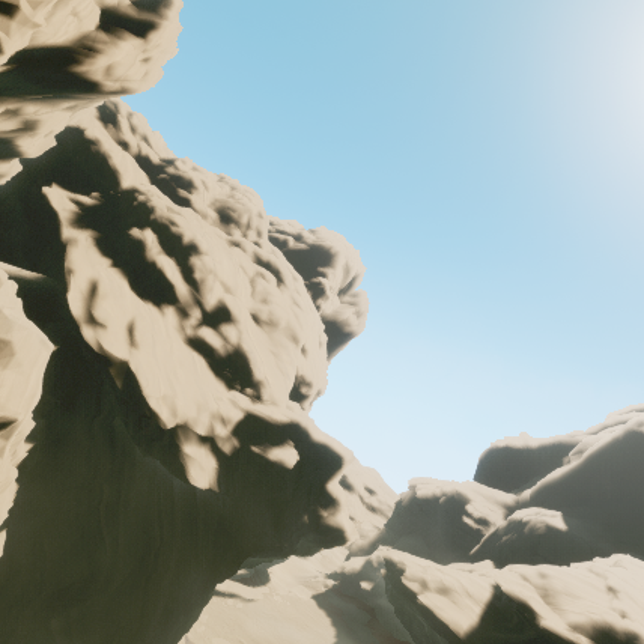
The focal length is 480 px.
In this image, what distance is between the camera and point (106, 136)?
42.0 m

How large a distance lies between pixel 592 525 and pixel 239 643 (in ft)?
135

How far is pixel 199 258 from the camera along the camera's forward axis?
3674 centimetres

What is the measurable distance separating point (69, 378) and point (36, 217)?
15.5m

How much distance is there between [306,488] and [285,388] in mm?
6555

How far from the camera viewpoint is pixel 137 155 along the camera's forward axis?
156 ft

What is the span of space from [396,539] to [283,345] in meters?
49.9

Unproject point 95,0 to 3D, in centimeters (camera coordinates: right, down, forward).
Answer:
(-1163, -1673, 2450)

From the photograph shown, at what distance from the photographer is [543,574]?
115ft

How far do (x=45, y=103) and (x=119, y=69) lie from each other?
4815mm

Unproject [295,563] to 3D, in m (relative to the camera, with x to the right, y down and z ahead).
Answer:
(-3.44, 36.50, 79.91)

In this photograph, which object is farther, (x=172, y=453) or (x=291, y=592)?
(x=291, y=592)

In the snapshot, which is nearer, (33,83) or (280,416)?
(33,83)

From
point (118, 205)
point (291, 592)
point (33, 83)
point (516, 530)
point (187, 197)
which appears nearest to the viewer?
point (33, 83)

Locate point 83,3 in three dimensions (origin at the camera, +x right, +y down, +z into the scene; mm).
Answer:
(-11240, -15217, 22561)

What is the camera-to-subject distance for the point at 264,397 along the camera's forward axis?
32102mm

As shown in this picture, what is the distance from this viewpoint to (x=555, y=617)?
3084cm

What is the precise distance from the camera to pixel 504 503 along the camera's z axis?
72.2 metres

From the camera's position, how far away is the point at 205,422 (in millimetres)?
28369

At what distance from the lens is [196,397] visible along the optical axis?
28944mm

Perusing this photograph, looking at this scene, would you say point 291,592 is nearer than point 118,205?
No

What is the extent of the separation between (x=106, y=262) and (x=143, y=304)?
4055mm

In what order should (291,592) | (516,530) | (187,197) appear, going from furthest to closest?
(291,592) → (516,530) → (187,197)
